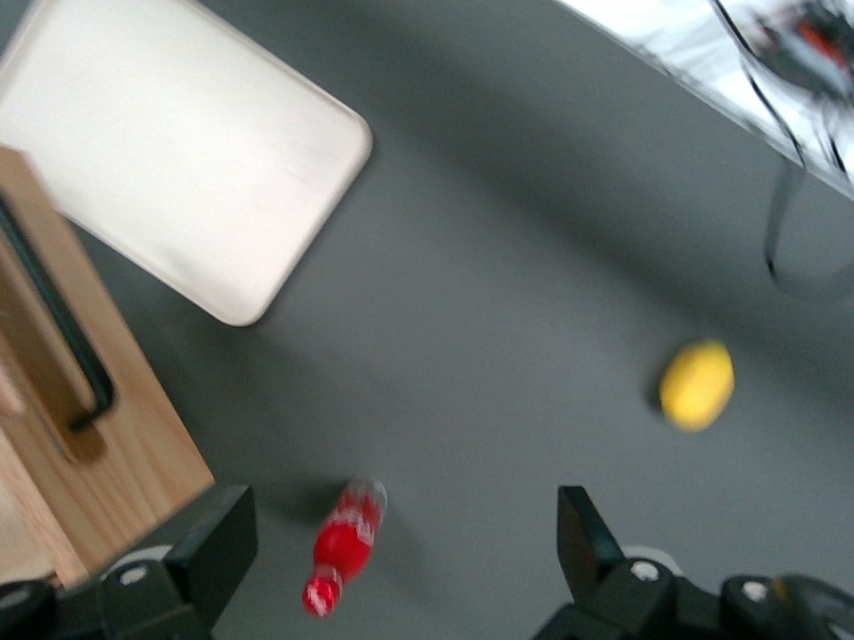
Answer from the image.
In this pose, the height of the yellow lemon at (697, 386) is 1.7 in.
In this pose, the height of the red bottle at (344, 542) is 7.6 in.
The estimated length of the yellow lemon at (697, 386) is 4.2 in.
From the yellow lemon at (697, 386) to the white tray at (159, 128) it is 25.3 in.
